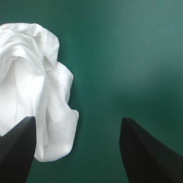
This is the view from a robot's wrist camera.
left or right for the T-shirt located at (10, 74)
Answer:
Left.
What's the forward offset of the T-shirt located at (10, 74) from the fingertips along the tool axis? Give it in m.
Answer:
Approx. 0.082 m.
